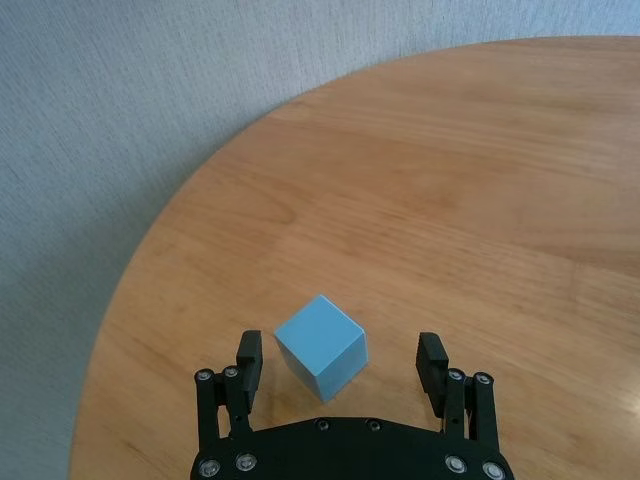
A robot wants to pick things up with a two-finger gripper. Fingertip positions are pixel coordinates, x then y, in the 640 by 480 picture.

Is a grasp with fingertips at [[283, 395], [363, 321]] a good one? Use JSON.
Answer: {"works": true}

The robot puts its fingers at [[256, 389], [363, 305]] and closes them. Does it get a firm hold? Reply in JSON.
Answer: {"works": true}

